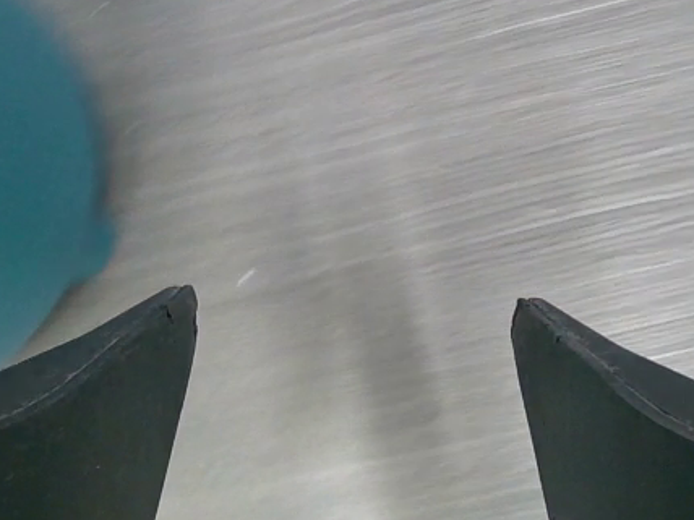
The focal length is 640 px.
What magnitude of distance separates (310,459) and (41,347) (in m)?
0.131

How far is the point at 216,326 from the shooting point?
0.281 meters

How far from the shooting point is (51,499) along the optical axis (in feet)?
0.280

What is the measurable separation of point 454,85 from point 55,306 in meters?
0.205

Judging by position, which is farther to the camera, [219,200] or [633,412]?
[219,200]

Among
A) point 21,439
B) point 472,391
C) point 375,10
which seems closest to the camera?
point 21,439

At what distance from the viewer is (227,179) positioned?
287 mm

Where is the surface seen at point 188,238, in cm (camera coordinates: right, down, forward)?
(-7.1, -1.0, 28.7)

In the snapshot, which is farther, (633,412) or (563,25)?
(563,25)

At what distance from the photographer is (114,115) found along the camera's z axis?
0.297m

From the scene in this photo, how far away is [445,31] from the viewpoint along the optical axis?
0.282 m

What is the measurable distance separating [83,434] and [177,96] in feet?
0.747

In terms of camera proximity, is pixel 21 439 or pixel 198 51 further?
pixel 198 51

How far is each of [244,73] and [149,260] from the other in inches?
3.76

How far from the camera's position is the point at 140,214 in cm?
29.1

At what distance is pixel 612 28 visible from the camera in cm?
27.3

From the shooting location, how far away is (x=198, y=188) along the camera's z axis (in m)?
0.288

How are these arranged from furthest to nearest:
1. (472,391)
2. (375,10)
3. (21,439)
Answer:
1. (375,10)
2. (472,391)
3. (21,439)

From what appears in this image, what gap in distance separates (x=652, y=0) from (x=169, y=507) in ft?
1.002

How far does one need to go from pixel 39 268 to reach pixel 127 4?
0.455 feet

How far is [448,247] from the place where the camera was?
272 mm

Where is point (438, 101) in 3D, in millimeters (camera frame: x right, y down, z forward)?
(41, -71, 279)

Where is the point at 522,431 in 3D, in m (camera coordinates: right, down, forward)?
(0.072, 0.070, 0.261)
